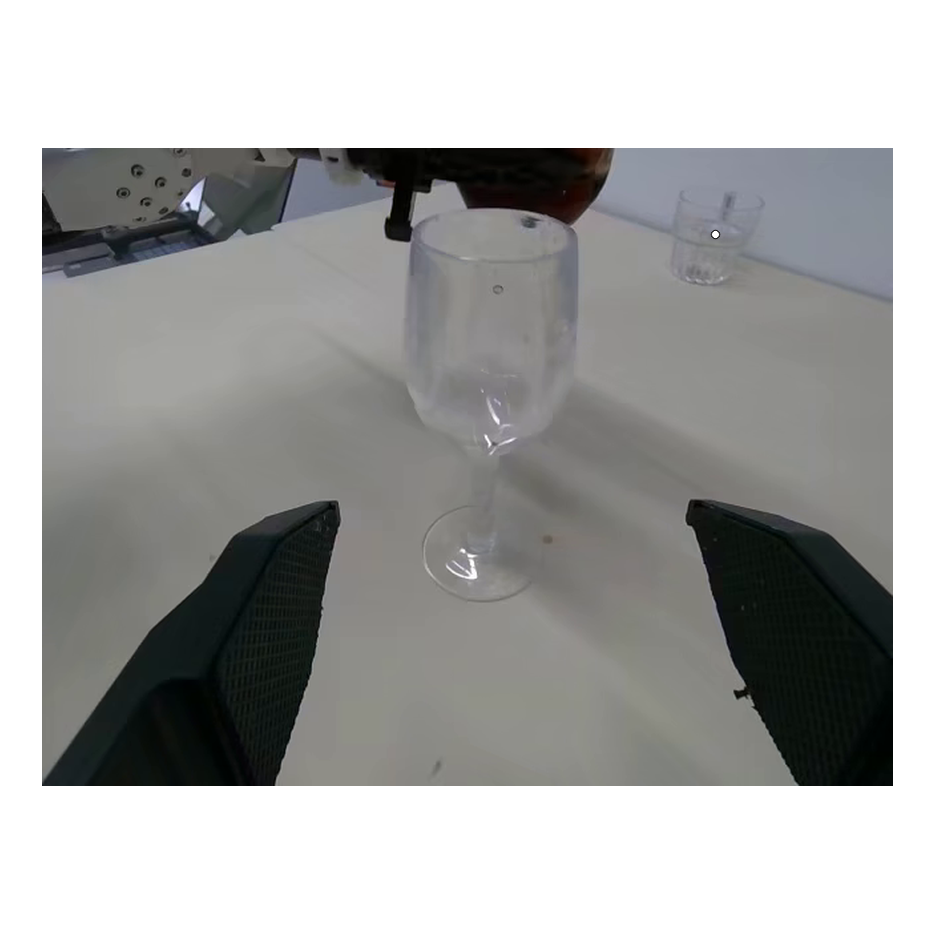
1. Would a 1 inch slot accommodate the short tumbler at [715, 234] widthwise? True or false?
false
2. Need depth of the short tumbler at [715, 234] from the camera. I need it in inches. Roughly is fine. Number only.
21
